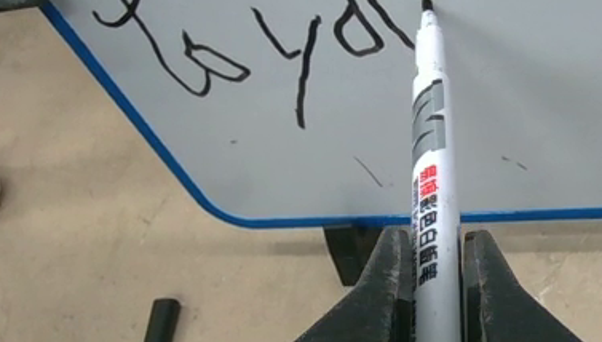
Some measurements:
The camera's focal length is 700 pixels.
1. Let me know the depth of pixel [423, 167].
around 0.152 m
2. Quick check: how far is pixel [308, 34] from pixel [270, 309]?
around 0.146 m
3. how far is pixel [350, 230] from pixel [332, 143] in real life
around 0.043 m
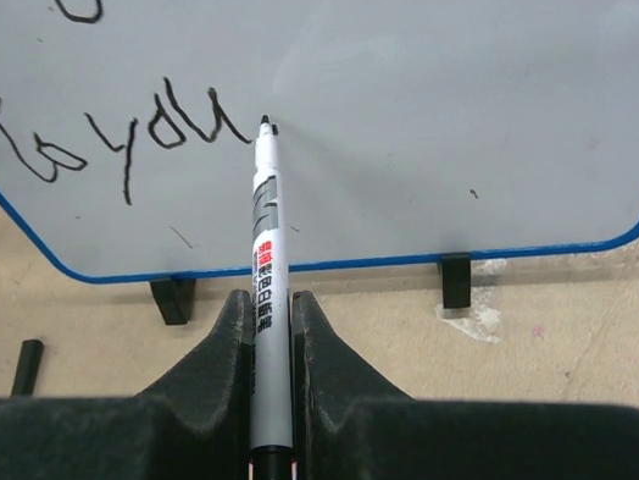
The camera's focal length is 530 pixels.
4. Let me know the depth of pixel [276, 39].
around 0.181 m
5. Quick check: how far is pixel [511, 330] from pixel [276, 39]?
around 0.174 m
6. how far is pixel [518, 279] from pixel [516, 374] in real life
around 0.047 m
